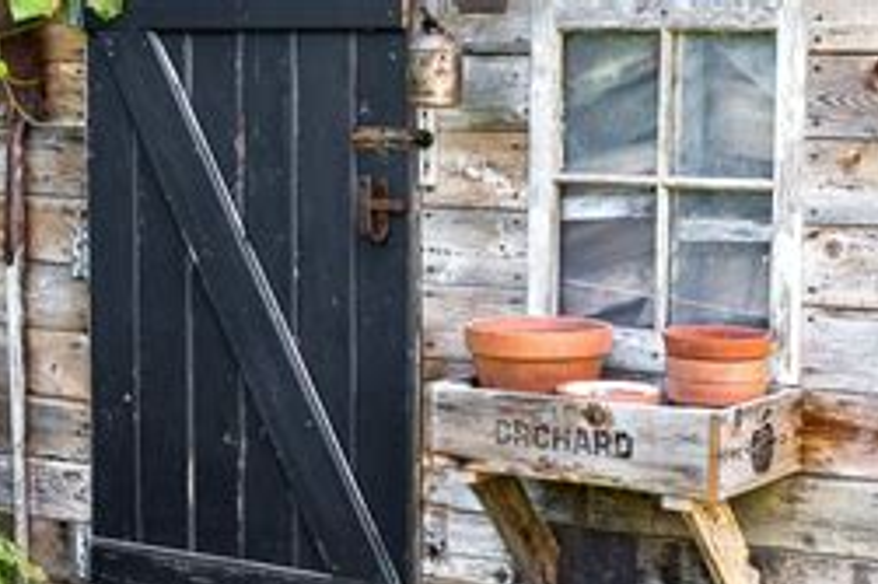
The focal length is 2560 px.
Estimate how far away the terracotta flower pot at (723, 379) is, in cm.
498.4
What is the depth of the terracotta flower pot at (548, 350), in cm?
517.6
